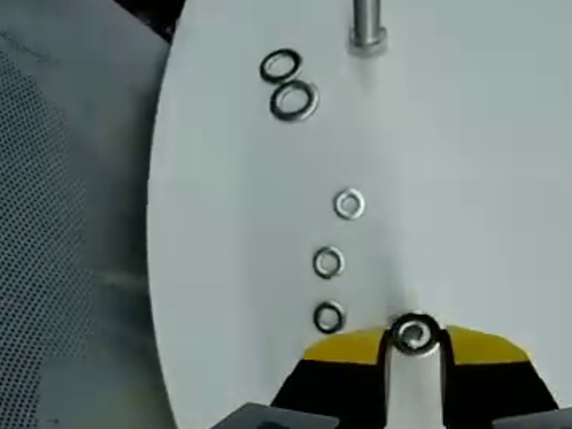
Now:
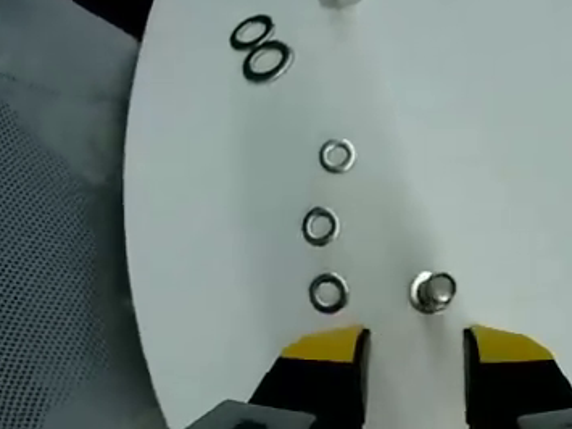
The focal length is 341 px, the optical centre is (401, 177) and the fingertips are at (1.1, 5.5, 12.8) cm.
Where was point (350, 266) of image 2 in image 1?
[349, 299]
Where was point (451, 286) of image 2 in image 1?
[431, 326]
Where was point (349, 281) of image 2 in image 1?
[346, 311]
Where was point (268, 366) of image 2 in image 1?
[290, 369]
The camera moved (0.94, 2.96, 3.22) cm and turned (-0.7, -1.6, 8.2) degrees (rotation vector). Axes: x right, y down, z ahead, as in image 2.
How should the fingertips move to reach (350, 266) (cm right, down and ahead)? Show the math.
In image 1: (349, 299)
Lens distortion: too large to triangulate
Depth by eye ≈ 15.9 cm
Right of the camera ≈ -2.5 cm
Down from the camera ≈ 4.3 cm
Offset = (right, down, depth) − fingertips = (-2.5, 4.3, 15.9) − (1.1, 5.5, 12.8) = (-3.6, -1.2, 3.1) cm
If I closed now, would that point be between the fingertips? no
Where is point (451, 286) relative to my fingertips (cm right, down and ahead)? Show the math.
In image 1: (431, 326)
Lens distortion: too large to triangulate
Depth by eye ≈ 15.4 cm
Right of the camera ≈ 2.4 cm
Down from the camera ≈ 5.1 cm
Offset = (right, down, depth) − fingertips = (2.4, 5.1, 15.4) − (1.1, 5.5, 12.8) = (1.3, -0.4, 2.6) cm
If I closed now, would that point be between the fingertips? no
